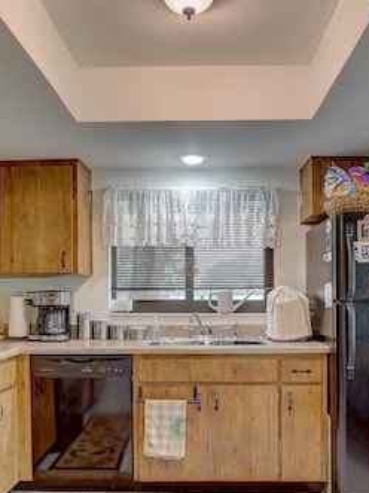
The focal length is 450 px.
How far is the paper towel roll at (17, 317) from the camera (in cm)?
315.8
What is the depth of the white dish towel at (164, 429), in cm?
264.1
